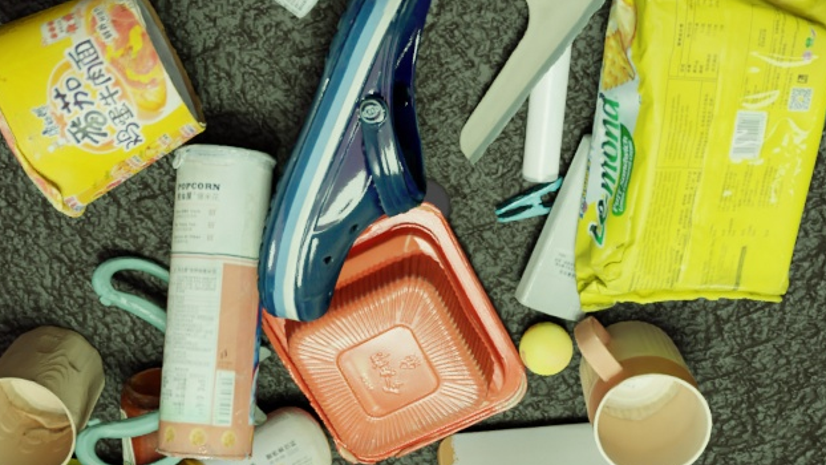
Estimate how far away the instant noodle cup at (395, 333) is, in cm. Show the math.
Edge pixels: (373, 223), (487, 419)
Physical span across the line of sight: about 17.0 cm
Span in pixels = sqrt((487 - 373)^2 + (419 - 223)^2) = 227 px
Focal length: about 1220 px
Depth = focal length * physical span / span in pixels = 1220 * 17.0 / 227 = 91.4 cm
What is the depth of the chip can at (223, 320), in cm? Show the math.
Edge pixels: (225, 147), (205, 458)
Physical span across the line of sight: about 22.0 cm
Span in pixels = sqrt((225 - 205)^2 + (458 - 147)^2) = 312 px
Depth = focal length * physical span / span in pixels = 1220 * 22.0 / 312 = 86.0 cm
